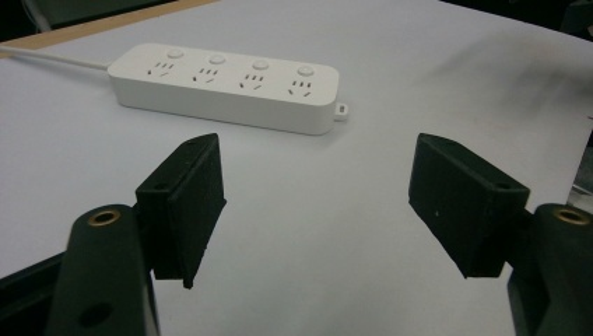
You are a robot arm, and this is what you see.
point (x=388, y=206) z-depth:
8.4 in
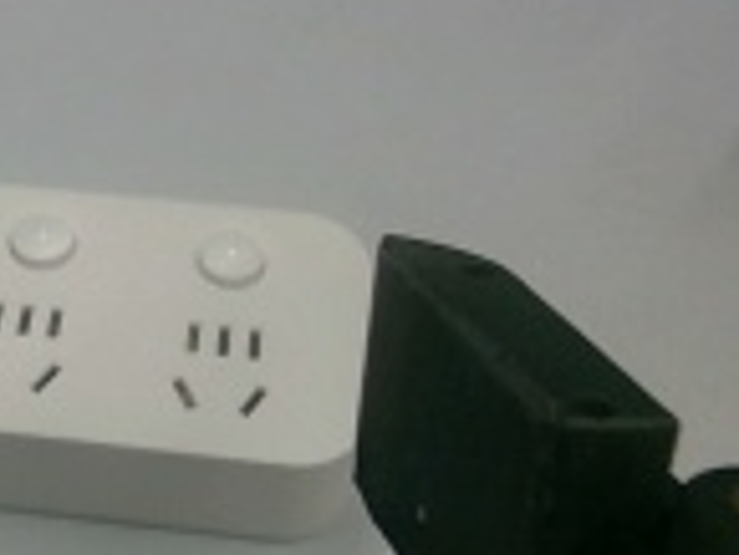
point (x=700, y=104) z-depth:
13.9 in
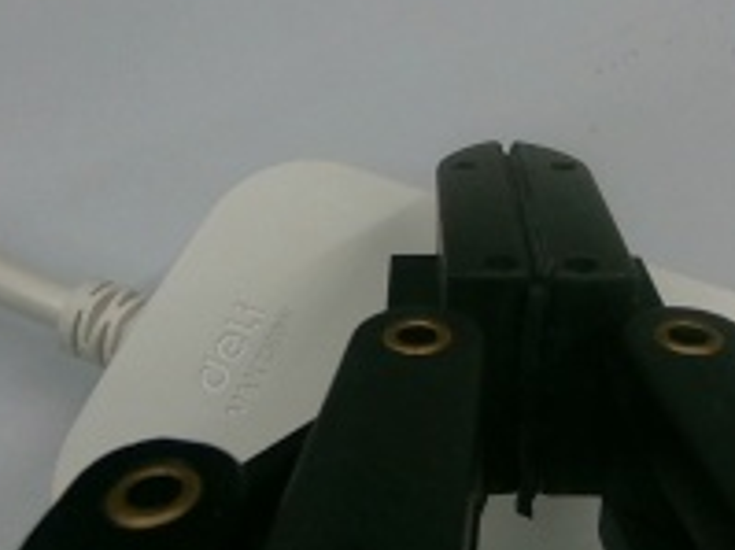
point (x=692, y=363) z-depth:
2.8 in
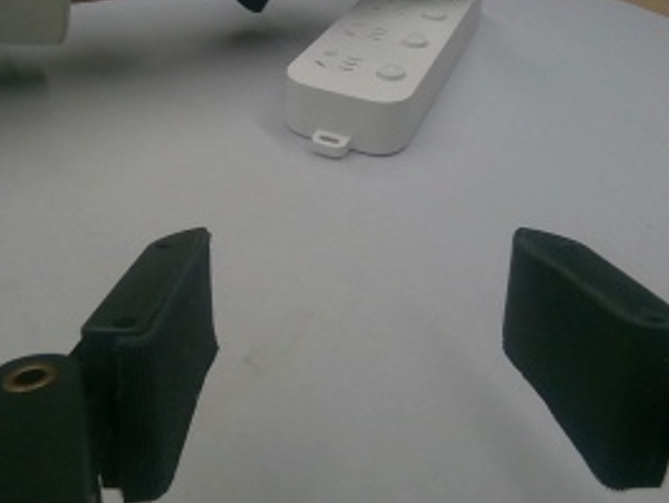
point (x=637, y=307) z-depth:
3.1 in
